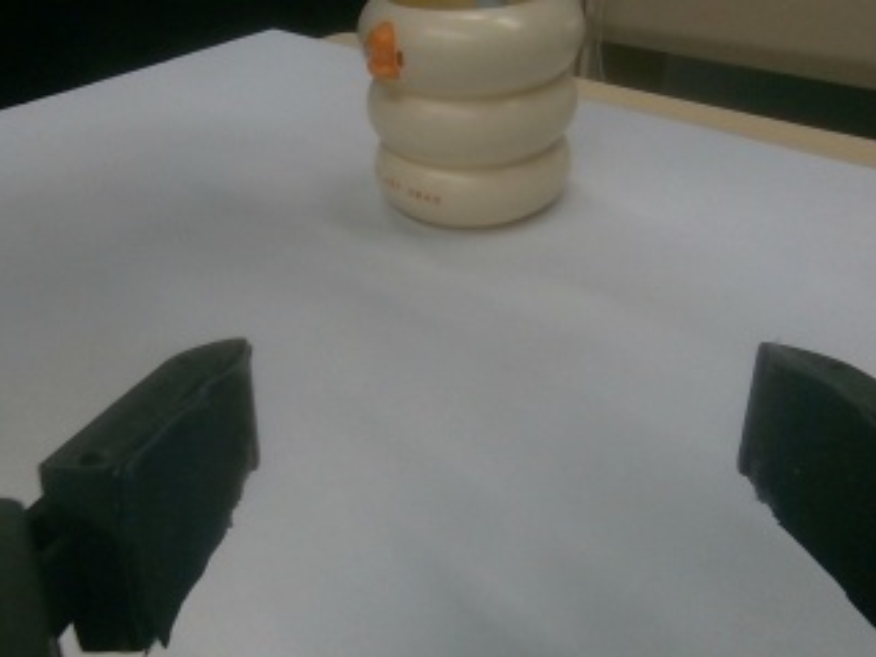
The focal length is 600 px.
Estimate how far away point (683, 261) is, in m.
0.275
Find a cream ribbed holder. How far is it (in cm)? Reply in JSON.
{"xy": [469, 61], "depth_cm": 24.5}
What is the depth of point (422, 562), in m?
0.170
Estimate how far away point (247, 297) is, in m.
0.267
